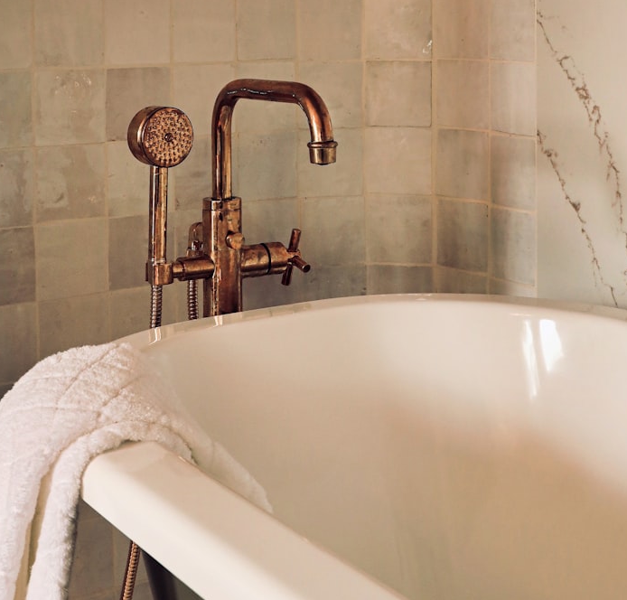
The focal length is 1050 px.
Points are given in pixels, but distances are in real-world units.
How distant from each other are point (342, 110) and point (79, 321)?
23.6 inches

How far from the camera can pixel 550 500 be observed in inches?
55.4

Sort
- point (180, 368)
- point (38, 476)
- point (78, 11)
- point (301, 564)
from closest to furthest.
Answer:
point (301, 564)
point (38, 476)
point (180, 368)
point (78, 11)

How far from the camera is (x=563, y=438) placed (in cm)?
142

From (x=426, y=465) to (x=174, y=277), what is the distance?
0.48 metres

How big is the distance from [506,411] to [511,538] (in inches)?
6.9

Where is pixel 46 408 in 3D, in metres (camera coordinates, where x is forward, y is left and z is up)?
(1.06, 0.26, -0.11)

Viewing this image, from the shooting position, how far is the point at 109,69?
170cm

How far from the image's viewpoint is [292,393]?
1462mm

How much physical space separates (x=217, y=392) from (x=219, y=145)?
0.44 meters

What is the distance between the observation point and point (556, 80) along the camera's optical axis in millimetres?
1694

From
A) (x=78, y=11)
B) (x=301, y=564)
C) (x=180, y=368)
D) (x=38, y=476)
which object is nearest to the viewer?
(x=301, y=564)

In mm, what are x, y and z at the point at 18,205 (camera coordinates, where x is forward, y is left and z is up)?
(1656, 459, 147)

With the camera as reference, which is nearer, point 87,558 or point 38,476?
point 38,476

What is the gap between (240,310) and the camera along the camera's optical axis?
1.65 m

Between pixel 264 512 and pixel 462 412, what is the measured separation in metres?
0.72

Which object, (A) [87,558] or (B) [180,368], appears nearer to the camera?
(B) [180,368]

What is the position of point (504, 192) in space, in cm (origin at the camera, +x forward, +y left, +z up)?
(182, -33, 19)

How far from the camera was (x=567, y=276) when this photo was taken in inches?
68.0

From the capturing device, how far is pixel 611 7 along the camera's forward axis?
1.59 m

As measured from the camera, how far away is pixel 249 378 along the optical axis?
1.43 meters

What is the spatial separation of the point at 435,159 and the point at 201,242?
1.59 feet
